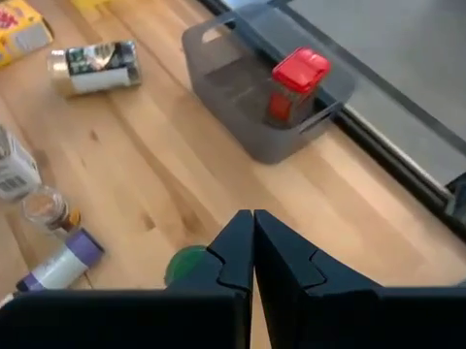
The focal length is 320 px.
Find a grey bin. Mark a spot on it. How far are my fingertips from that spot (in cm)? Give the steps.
Where the fingertips would meet: at (259, 227), depth ≈ 10.9 cm
Grey bin: at (231, 51), depth ≈ 48.2 cm
Forward = object depth − fingertip depth = 48.2 − 10.9 = 37.3 cm
Right of the fingertips ≈ -0.6 cm
Down from the fingertips ≈ -20.4 cm
Total distance = √(forward² + right² + down²) = √(37.3² + (-0.6)² + (-20.4)²) = 42.5 cm
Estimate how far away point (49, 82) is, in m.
0.45
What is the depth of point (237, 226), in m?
0.09
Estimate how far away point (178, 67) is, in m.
0.48
